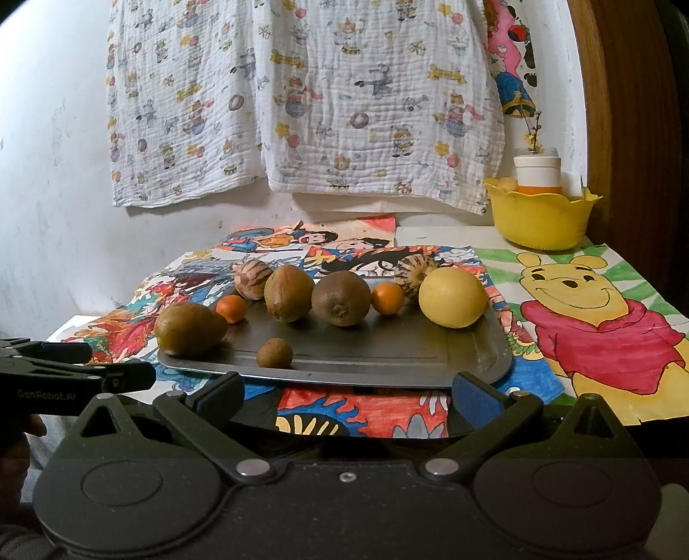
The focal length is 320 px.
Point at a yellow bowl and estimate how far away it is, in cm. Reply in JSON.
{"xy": [549, 222], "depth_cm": 40.2}
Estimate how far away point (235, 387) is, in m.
0.116
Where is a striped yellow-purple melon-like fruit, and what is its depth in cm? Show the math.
Position in the image: (412, 269)
Edges: (402, 288), (425, 255)
Size in pixels = √((425 − 402)² + (288 − 255)²) = 40 px
True size ≈ 4.2 cm
Distance = focal length × true size ÷ size in pixels = 320 × 4.2 ÷ 40 = 33.6 cm
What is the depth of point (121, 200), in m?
0.712
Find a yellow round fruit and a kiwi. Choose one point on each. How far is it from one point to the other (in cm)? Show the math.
Yellow round fruit: pixel (453, 298), depth ≈ 26.0 cm
Kiwi: pixel (340, 300), depth ≈ 28.7 cm
Difference in the image plane ≈ 9.4 cm
Depth difference = 28.7 − 26.0 = 2.7 cm
Straight-line distance = √(difference in the image plane² + depth difference²) = √(9.4² + 2.7²) = 9.8 cm
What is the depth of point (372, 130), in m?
0.550
